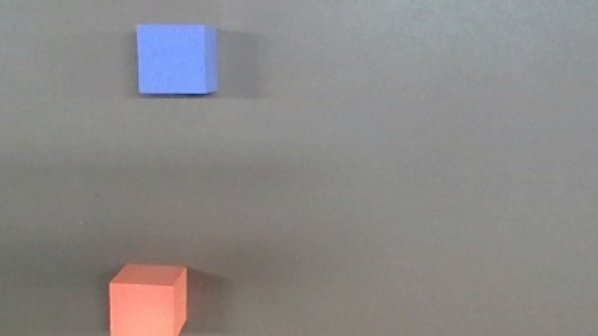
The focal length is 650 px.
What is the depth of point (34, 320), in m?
0.683
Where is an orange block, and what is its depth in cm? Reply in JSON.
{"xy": [147, 295], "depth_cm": 61.1}
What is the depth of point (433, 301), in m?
0.674
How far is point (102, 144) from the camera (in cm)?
64.5
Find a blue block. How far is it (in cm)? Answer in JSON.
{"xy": [177, 52], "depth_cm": 56.7}
